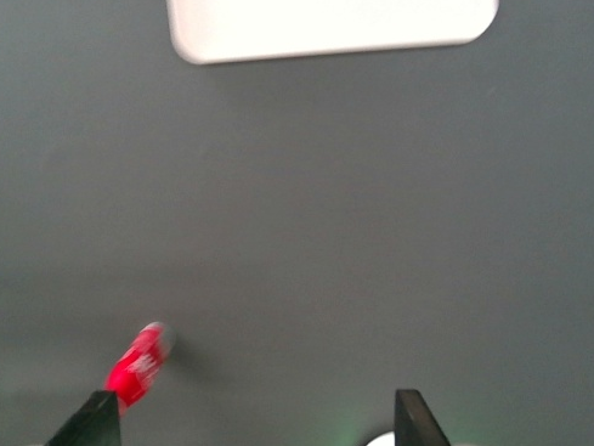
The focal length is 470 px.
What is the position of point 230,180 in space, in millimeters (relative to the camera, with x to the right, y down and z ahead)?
(-87, -55, 609)

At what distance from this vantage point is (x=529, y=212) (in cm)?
61.4

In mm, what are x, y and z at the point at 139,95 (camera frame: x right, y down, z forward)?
(-198, -159, 582)

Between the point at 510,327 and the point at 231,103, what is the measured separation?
488mm

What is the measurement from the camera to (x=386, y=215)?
61.9cm

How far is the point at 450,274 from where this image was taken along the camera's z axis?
63.9 cm

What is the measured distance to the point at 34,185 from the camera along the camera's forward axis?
61.5 cm

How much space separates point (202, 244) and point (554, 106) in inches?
18.79

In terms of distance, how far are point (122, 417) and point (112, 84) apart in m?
0.50

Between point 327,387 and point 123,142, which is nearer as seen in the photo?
point 123,142

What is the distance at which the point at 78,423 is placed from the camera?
0.373ft

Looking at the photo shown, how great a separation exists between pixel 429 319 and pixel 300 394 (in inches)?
8.74

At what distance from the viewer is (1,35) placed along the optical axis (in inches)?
22.23

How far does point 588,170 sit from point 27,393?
864 millimetres

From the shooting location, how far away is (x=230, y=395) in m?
0.70

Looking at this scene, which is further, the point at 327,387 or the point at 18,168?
the point at 327,387

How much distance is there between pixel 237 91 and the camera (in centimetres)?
58.0

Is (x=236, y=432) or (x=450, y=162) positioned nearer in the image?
(x=450, y=162)

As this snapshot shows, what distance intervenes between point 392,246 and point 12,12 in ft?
1.82

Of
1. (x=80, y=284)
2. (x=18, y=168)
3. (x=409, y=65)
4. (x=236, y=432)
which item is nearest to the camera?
(x=409, y=65)

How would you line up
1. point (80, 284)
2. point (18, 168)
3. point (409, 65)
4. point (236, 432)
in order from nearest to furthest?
point (409, 65) < point (18, 168) < point (80, 284) < point (236, 432)

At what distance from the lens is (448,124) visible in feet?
1.93

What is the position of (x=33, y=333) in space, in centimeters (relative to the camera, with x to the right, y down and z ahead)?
(-39.5, 16.6, 67.9)
